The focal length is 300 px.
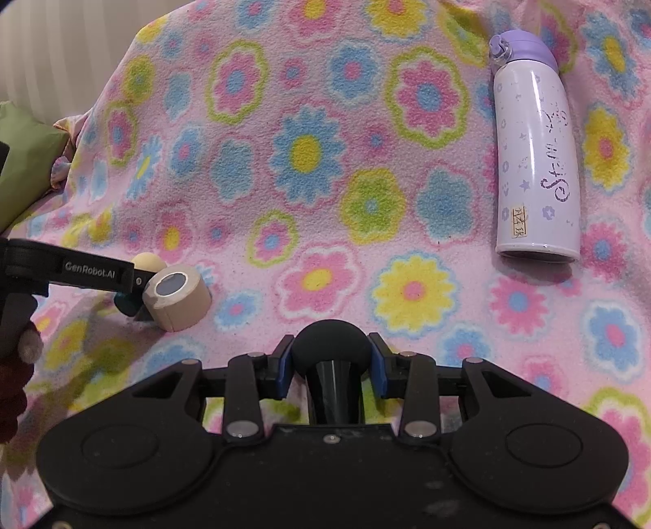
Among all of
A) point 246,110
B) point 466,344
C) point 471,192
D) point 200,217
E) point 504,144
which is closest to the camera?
point 466,344

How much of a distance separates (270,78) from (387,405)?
253 millimetres

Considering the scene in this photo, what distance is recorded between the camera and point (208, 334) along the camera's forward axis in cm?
18.6

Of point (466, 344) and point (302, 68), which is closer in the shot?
point (466, 344)

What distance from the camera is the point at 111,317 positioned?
20.6 cm

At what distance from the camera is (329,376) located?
0.364ft

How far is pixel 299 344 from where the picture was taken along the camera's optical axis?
12.2 centimetres

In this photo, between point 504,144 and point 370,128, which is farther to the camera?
point 370,128

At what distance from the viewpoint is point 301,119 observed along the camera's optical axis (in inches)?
8.81

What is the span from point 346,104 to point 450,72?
0.089 metres

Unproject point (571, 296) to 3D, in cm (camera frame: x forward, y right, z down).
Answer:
(15.3, 15.4, 1.9)

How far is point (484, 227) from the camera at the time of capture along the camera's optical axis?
21.2cm

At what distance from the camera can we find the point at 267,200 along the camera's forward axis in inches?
9.72

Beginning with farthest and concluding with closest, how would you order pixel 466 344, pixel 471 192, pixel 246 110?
1. pixel 246 110
2. pixel 471 192
3. pixel 466 344

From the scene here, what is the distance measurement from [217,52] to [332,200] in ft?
0.621

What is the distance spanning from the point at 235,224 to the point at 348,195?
10.3 centimetres

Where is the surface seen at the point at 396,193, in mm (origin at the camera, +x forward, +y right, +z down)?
(222, 47, -56)

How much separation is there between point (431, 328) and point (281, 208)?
153 mm

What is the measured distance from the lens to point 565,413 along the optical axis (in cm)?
5.0

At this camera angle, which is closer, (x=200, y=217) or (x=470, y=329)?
(x=470, y=329)

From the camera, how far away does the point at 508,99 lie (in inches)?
6.85

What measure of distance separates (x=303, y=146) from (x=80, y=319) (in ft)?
0.840

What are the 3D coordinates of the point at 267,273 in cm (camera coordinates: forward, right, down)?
(22.6, -5.1, 0.5)
